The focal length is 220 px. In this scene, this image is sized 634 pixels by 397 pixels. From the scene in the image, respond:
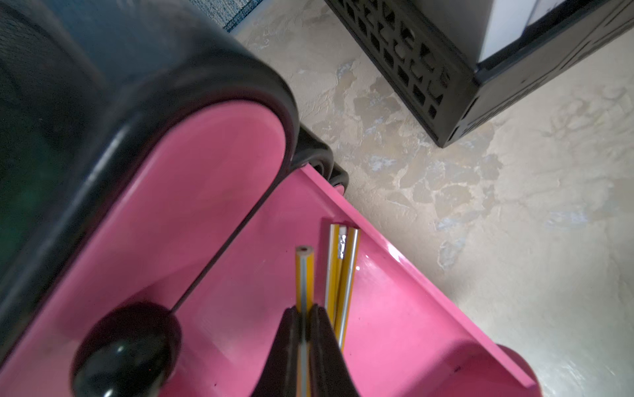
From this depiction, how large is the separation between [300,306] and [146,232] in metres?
0.054

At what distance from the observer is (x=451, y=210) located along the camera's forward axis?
178 mm

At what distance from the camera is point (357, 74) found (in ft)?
0.732

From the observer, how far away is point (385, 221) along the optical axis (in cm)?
19.4

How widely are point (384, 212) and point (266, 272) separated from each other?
4.38 inches

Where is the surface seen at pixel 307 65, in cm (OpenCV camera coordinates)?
(0.0, -13.2, 24.5)

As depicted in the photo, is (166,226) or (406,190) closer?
(166,226)

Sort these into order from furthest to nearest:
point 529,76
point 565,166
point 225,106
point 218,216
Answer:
1. point 565,166
2. point 529,76
3. point 218,216
4. point 225,106

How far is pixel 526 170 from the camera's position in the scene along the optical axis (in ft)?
0.542

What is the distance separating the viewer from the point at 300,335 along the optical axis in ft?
0.279

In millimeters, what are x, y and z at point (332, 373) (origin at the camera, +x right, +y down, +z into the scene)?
(7, 47, 62)

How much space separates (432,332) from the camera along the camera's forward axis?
0.141m

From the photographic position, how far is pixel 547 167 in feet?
0.529

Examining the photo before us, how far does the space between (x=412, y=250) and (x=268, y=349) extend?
0.131 meters

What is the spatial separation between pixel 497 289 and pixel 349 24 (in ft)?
0.825

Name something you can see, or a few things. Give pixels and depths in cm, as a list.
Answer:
- yellow pencil (303, 275): 7.7 cm

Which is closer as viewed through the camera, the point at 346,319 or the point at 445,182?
the point at 346,319

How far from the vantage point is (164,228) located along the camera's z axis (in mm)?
65
